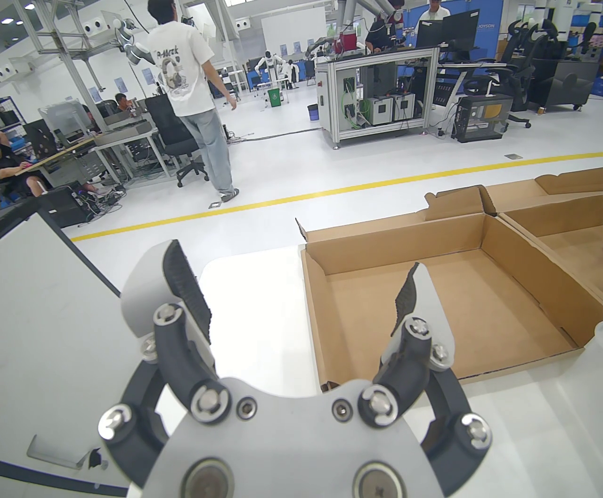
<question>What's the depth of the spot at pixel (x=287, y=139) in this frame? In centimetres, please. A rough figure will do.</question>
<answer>Measured from the camera, the spot at pixel (x=287, y=139) is 348 centimetres away.</answer>
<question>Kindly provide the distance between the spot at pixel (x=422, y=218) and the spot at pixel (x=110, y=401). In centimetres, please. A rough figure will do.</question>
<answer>The estimated distance from the spot at pixel (x=110, y=401) to the spot at pixel (x=422, y=218) is 84 centimetres.</answer>
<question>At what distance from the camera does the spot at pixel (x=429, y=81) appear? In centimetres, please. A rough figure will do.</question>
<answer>From the viewpoint of this photo, the spot at pixel (x=429, y=81) is 244 centimetres away.</answer>
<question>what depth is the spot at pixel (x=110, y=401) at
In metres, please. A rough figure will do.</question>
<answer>The spot at pixel (x=110, y=401) lies at roughly 0.45 metres from the camera.</answer>
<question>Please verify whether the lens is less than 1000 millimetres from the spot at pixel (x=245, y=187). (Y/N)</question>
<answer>N</answer>
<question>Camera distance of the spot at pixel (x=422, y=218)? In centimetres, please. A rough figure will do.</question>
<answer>Along the camera's viewing axis, the spot at pixel (x=422, y=218) is 57 centimetres out.</answer>
